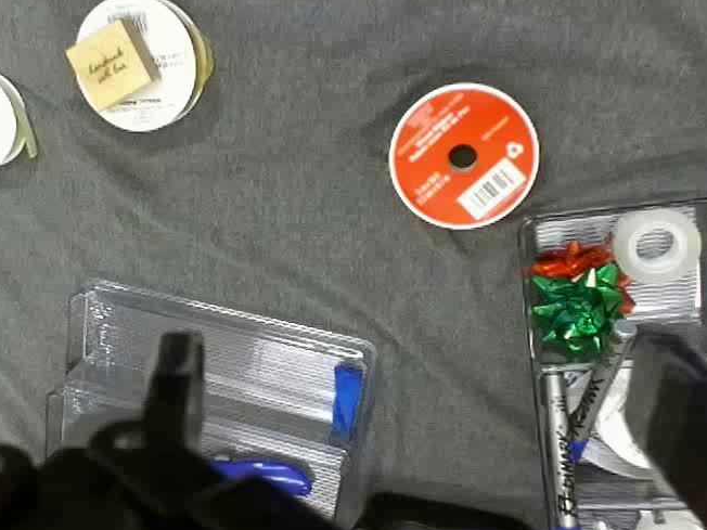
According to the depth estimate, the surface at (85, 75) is 59.5 cm from the camera.
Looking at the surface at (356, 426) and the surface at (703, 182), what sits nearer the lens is the surface at (703, 182).
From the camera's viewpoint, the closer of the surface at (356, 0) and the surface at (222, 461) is the surface at (356, 0).
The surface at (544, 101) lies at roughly 56.9 cm from the camera.
